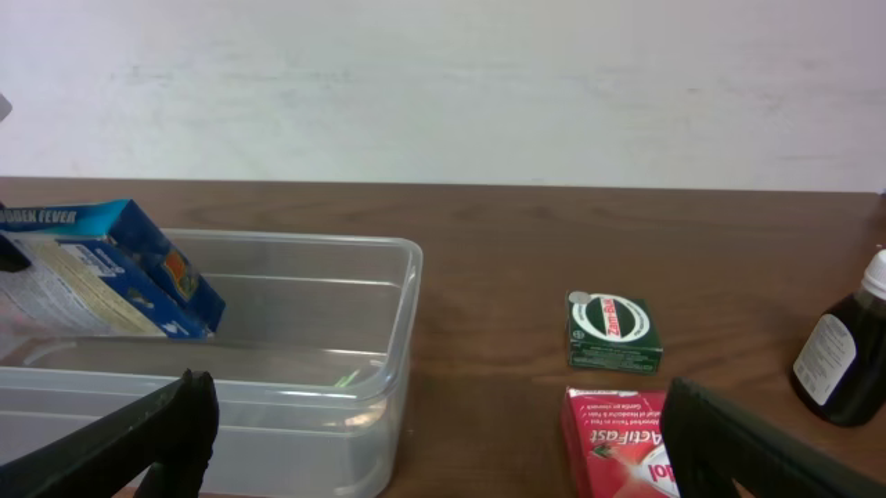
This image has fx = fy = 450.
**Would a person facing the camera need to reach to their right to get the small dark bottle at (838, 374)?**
No.

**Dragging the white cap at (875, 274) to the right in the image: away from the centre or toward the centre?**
Away from the centre.

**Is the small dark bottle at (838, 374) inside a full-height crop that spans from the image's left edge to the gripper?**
No.

